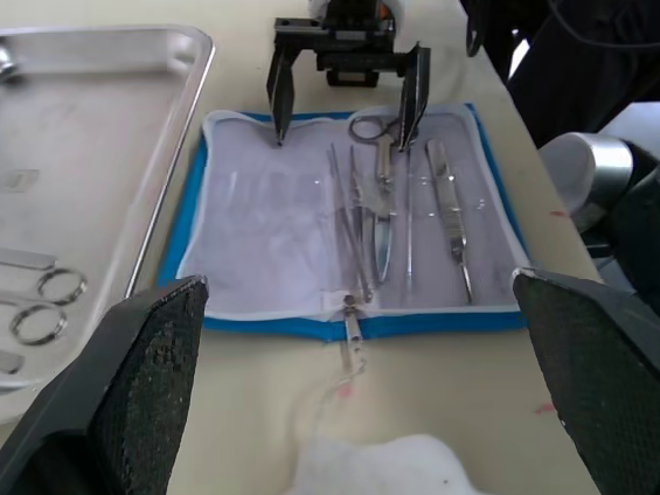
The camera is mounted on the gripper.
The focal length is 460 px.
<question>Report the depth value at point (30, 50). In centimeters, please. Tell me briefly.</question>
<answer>Seen from the camera, point (30, 50) lies at a depth of 35.5 centimeters.</answer>
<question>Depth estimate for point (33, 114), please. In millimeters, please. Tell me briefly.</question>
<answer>The distance from the camera to point (33, 114) is 348 millimeters.</answer>
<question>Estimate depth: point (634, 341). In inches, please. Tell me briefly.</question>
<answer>In this image, the depth of point (634, 341) is roughly 2.6 inches.</answer>
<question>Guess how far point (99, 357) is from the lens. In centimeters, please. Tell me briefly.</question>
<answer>The range from the camera to point (99, 357) is 6.4 centimeters.</answer>
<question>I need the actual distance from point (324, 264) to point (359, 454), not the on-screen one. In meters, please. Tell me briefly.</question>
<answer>Measured point to point, point (324, 264) and point (359, 454) are 0.096 meters apart.</answer>
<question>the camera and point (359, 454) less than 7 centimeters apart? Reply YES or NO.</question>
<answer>NO.</answer>
